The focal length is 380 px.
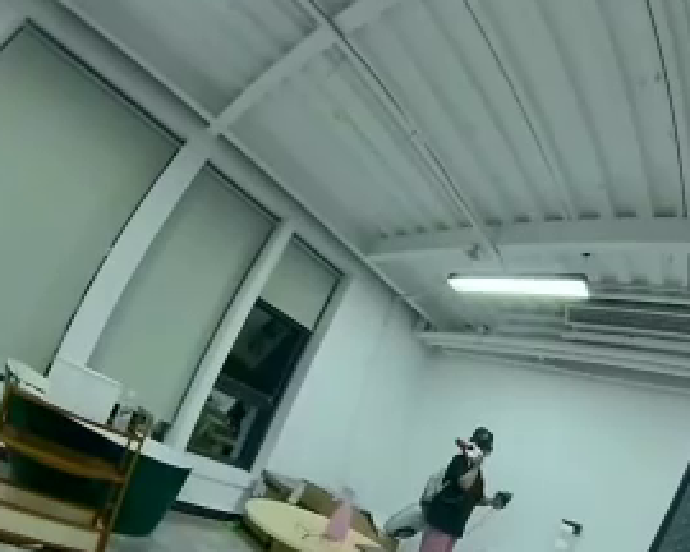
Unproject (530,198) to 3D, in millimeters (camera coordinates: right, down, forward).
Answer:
(1110, -531, 2271)

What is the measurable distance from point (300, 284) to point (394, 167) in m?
1.403

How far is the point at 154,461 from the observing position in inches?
76.92

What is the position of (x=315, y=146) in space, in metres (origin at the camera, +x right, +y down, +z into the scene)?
(-0.224, -0.931, 2.913)

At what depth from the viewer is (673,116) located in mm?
1349

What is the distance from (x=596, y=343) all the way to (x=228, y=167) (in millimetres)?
3232

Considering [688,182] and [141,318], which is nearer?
[688,182]

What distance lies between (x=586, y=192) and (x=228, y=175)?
250.3 cm

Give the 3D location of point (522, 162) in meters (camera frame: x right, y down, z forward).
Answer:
(0.965, -0.690, 2.093)

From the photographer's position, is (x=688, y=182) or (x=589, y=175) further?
(x=589, y=175)

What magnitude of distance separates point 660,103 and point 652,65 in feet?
0.616

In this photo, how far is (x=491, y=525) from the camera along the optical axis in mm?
2663

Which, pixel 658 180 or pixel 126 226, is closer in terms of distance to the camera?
pixel 658 180

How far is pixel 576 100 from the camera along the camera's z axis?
5.301ft

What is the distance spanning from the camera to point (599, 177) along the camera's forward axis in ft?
6.037

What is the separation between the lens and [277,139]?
304.1 cm

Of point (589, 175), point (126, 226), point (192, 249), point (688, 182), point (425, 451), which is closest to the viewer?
point (688, 182)

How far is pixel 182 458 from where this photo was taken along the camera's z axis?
2426mm

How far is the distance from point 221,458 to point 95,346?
4.297 ft

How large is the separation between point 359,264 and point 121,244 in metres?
2.020

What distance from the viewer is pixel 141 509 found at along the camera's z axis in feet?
6.237

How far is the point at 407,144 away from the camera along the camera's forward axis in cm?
245.2

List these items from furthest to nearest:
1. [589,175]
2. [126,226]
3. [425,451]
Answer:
[425,451] → [126,226] → [589,175]
